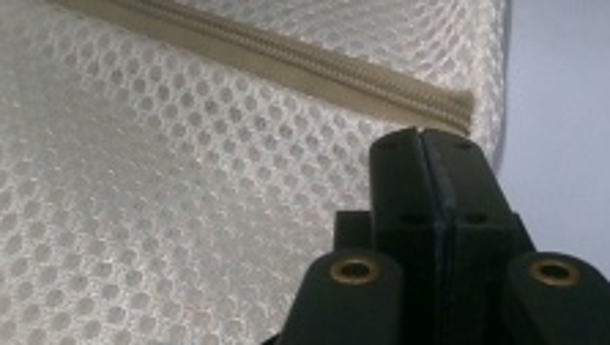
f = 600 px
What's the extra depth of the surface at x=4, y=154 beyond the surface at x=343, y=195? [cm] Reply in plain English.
Along the depth axis, the surface at x=4, y=154 lies beyond the surface at x=343, y=195 by 2.1 cm.
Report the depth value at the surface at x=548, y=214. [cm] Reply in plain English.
The estimated depth of the surface at x=548, y=214 from the camera is 11.0 cm.
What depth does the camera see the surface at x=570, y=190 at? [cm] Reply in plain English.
The depth of the surface at x=570, y=190 is 11.2 cm.
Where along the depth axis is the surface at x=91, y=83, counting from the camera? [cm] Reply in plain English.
In this image, the depth of the surface at x=91, y=83 is roughly 13.1 cm.
